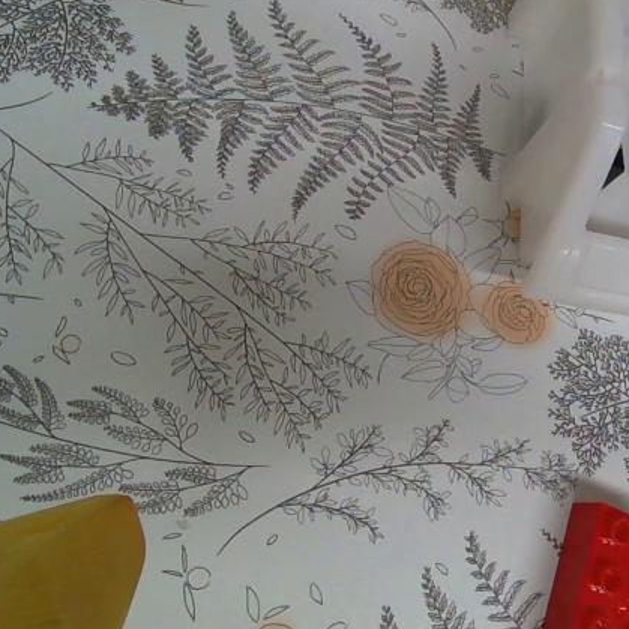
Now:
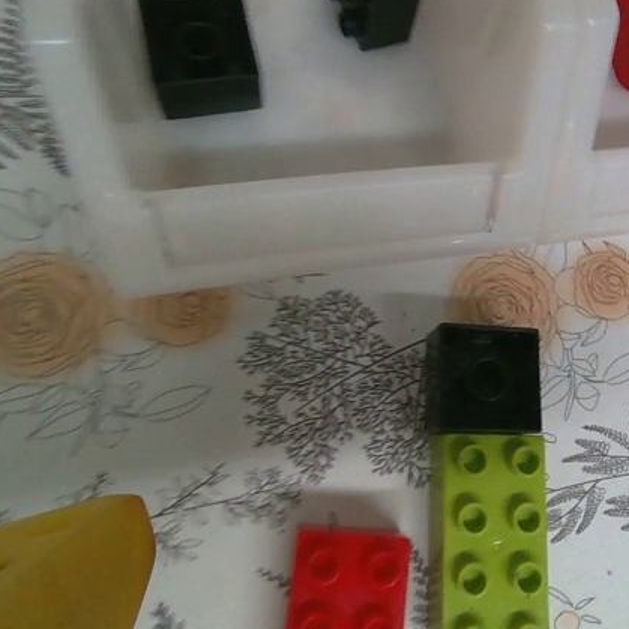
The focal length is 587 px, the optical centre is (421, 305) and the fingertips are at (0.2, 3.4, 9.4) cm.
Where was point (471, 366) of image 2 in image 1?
out of view
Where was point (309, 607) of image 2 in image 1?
[609, 560]
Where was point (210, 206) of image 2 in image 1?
[615, 250]
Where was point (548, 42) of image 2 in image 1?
out of view
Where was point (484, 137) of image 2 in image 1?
out of view
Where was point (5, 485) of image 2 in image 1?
[382, 406]
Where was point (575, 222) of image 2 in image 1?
out of view
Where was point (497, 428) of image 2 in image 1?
out of view
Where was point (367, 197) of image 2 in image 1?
out of view
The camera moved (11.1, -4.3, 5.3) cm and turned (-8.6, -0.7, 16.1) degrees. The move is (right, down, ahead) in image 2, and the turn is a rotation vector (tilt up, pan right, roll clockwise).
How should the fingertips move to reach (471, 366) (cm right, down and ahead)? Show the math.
Same point in image 1: out of view, so can't triangulate
Estimated depth ≈ 17.4 cm
Right of the camera = (x - centre x) · depth / focal length = (471 - 421) · 17.4 / 587 = 1.5 cm
Down from the camera = (y - centre y) · depth / focal length = (366 - 305) · 17.4 / 587 = 1.8 cm
From the fingertips = (right, down, depth) - fingertips = (1.5, 1.8, 17.4) - (0.2, 3.4, 9.4) = (1.3, -1.6, 8.0) cm
If I closed now, would that point be between the fingertips? no
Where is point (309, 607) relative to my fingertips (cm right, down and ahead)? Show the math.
Same point in image 1: (609, 560)
Lens distortion: small
Without the rotation = (609, 560) rotated by (8.6, 0.7, -16.1) degrees = (657, 404)
Disparity in x = 657 - 309 = 348 px
Pixels from centre = 657 - 421 = 236 px
Depth = (focal length · move right - pixels from centre · move ahead) / disparity = (587 · 11.1 - 236 · 5.3) / 348 = (6515.7 - 1250.8) / 348 = 5264.9 / 348 = 15.1 cm
Right of the camera = (x - centre x) · depth / focal length = (309 - 421) · 15.1 / 587 = -2.9 cm
Down from the camera = (y - centre y) · depth / focal length = (607 - 305) · 15.1 / 587 = 7.8 cm
From the fingertips = (right, down, depth) - fingertips = (-2.9, 7.8, 15.1) - (0.2, 3.4, 9.4) = (-3.1, 4.4, 5.7) cm
If I closed now, would that point be between the fingertips? no
